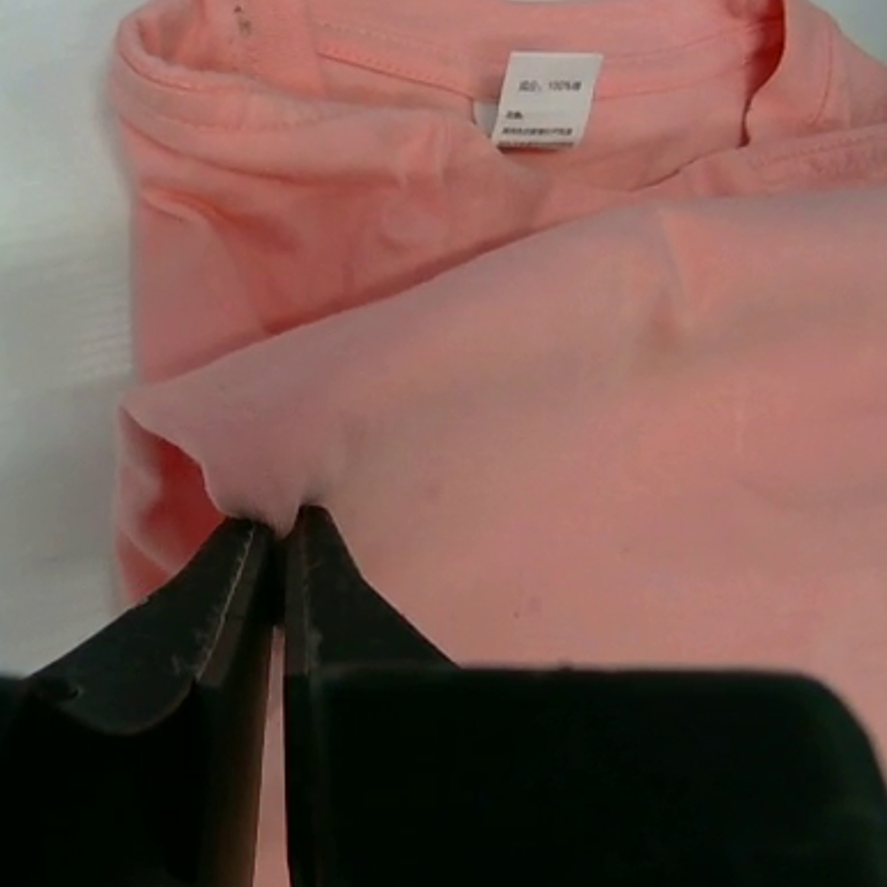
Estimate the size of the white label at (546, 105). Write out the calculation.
True size ≈ 2.2 cm
Edges: (546, 54), (546, 145)
Apparent size = 145 - 54 = 91 px
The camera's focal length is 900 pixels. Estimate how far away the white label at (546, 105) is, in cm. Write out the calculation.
Distance = focal length × true size / apparent size = 900 × 2.2 / 91 = 21.8 cm
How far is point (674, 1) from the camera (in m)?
0.245
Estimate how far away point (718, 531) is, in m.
0.214
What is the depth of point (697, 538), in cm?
21.4
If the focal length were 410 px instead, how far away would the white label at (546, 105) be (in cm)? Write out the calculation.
Distance = focal length × true size / apparent size = 410 × 2.2 / 91 = 9.9 cm
